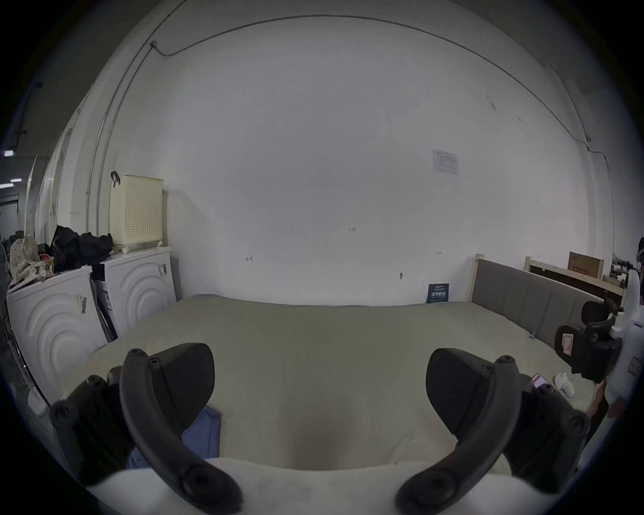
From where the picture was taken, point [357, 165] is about 105cm away.
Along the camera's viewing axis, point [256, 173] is 107cm out.
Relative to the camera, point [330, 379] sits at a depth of 52cm.
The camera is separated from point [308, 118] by 100cm.
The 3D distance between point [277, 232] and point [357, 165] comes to 64cm.
